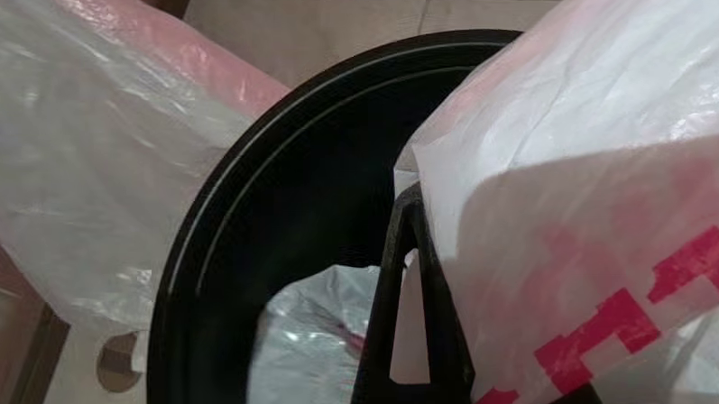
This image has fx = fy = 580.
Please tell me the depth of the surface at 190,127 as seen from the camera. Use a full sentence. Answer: The surface at 190,127 is at a depth of 31.3 centimetres.
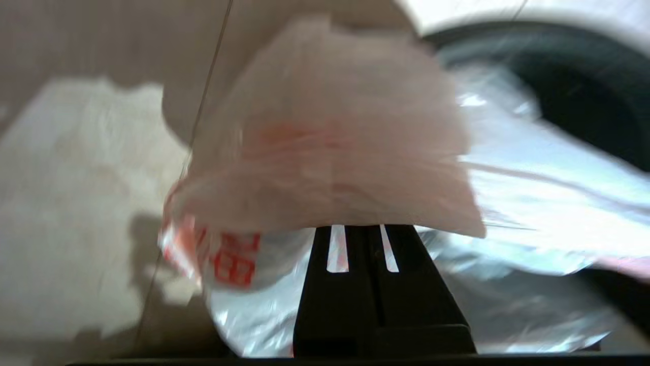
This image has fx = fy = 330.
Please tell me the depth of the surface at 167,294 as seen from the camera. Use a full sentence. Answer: The surface at 167,294 is at a depth of 50.6 centimetres.
